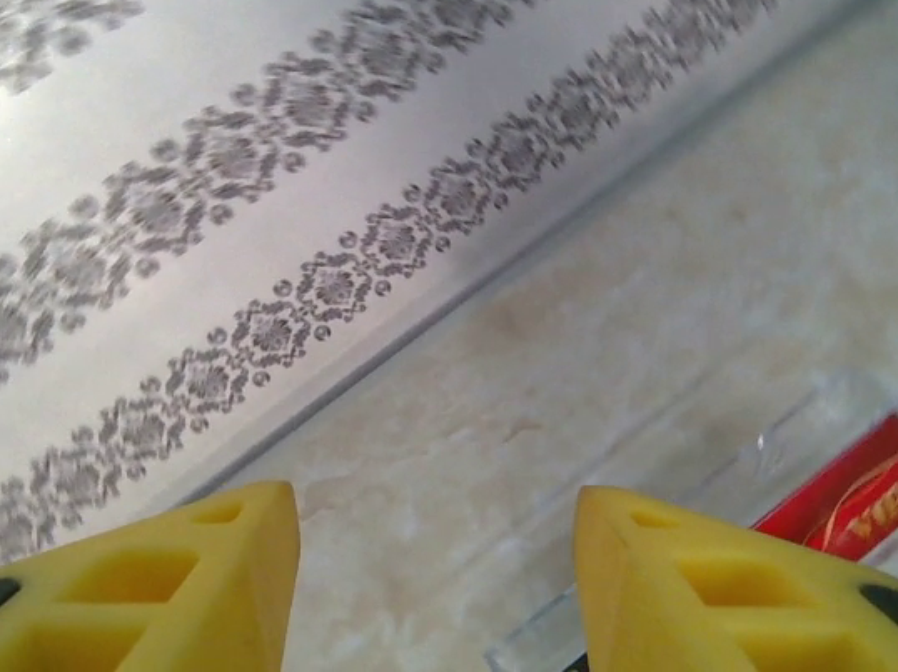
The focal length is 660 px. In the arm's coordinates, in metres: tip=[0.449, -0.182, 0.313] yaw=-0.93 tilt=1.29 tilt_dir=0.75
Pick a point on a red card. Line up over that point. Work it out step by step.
Red card: at (845, 486)
Spot straight below the gripper: below the picture
Offset right in the picture: about 0.102 m
Offset up in the picture: about 0.091 m
Picture right, in the arm's axes = (cos(yaw), sin(yaw)) = (cos(-0.93), sin(-0.93)) = (0.598, -0.802)
Picture up, in the arm's axes = (-sin(yaw), cos(yaw)) = (0.802, 0.598)
Move = offset right * picture right + offset up * picture up = 0.102 * (0.598, -0.802) + 0.091 * (0.802, 0.598) = (0.134, -0.027) m
New position = tip + move = (0.449, -0.182) + (0.134, -0.027) = (0.583, -0.209) m
Distance to move = sqrt(0.134^2 + (-0.027)^2) = 0.137 m
Lined up to begin with (within 0.02 m)? 0.137 >= 0.02, so no
